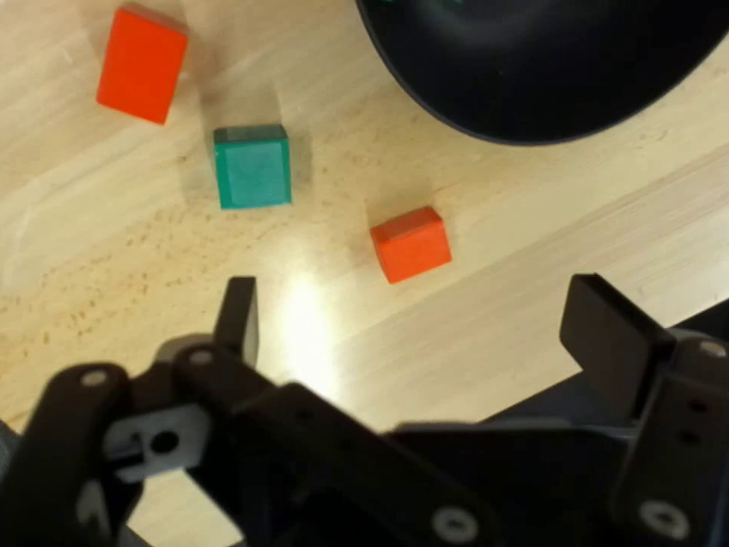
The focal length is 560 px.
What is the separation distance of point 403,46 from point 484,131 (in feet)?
0.157

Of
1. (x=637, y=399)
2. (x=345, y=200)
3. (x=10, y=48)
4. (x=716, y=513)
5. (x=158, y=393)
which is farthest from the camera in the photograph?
(x=345, y=200)

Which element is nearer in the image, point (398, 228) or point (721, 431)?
point (721, 431)

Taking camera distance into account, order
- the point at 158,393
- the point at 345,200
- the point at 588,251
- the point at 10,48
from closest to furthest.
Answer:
the point at 158,393 → the point at 10,48 → the point at 345,200 → the point at 588,251

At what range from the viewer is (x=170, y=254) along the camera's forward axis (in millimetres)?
288

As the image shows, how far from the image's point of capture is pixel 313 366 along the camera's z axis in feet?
1.149

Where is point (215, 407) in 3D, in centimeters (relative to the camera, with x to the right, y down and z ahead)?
(-2.7, 2.4, 9.8)

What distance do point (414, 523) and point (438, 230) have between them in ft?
0.794

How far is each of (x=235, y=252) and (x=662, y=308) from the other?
0.977 feet

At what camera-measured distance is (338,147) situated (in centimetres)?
28.3

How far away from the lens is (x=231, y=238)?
0.293 meters

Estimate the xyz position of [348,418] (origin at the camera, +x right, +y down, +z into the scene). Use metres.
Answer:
(-0.003, 0.023, 0.088)

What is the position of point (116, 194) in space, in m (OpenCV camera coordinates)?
(-0.122, -0.039, 0.266)

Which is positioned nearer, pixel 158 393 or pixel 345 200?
pixel 158 393

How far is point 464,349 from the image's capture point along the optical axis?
14.81 inches

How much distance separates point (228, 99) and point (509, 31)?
0.136 meters

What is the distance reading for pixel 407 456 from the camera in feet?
0.252

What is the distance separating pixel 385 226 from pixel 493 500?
9.32 inches

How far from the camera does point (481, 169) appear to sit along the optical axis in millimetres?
312

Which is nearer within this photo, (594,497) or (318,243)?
(594,497)

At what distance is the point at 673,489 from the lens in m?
0.073

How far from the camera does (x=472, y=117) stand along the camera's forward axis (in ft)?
0.773

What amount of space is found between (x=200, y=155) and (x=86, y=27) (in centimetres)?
7.1
